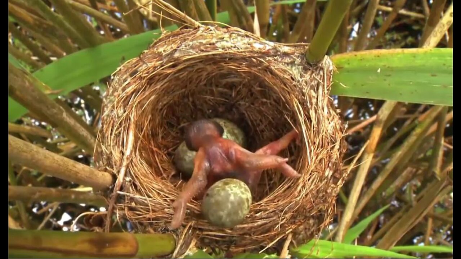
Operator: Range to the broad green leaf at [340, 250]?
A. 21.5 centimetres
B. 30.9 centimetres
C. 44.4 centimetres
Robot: A
